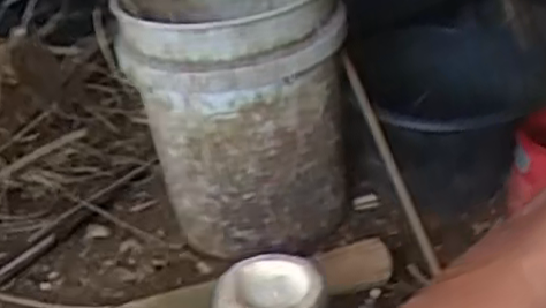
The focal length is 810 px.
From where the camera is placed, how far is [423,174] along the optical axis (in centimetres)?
110.1

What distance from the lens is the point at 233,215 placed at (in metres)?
1.097

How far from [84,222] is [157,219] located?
0.108 meters

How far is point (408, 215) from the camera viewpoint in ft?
3.698

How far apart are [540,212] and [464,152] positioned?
0.791m

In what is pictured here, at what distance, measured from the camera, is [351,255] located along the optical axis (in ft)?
3.337

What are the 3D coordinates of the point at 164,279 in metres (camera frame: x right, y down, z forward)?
(-0.151, 0.174, 1.132)

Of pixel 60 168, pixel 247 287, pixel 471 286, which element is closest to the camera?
pixel 471 286

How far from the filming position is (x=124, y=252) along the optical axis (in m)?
1.172

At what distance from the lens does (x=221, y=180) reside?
1.059 m

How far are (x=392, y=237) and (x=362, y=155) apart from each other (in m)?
0.133

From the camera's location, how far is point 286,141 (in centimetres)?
105.2

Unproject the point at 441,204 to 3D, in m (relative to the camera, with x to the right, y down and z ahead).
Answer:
(0.246, 0.074, 1.174)

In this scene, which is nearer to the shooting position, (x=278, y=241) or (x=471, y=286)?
(x=471, y=286)

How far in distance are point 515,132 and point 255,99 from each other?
0.411 m

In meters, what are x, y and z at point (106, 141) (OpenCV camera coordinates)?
(-0.276, -0.021, 1.355)

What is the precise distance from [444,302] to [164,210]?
3.120 ft

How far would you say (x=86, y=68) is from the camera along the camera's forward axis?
1374 millimetres

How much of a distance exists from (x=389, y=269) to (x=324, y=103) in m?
0.236

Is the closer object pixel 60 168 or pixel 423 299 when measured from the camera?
pixel 423 299

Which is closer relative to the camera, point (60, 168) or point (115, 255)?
point (115, 255)

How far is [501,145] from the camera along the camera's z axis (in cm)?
119.1

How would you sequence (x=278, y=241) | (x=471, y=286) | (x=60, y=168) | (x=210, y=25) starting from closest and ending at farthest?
1. (x=471, y=286)
2. (x=210, y=25)
3. (x=278, y=241)
4. (x=60, y=168)
